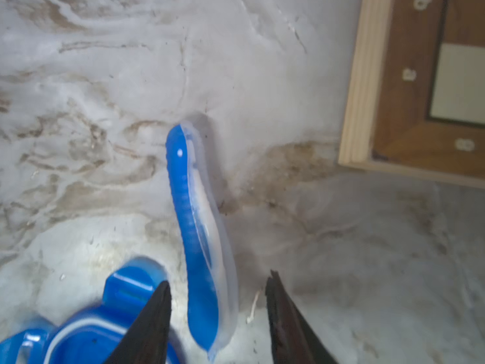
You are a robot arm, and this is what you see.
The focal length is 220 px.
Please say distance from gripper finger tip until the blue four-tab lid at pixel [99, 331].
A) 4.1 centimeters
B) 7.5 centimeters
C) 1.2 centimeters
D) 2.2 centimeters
B
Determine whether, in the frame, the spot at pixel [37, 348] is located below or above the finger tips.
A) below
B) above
A
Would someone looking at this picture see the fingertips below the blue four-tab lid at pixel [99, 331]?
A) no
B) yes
A
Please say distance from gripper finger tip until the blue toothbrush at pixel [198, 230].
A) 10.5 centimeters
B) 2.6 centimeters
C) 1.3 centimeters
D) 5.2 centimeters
B
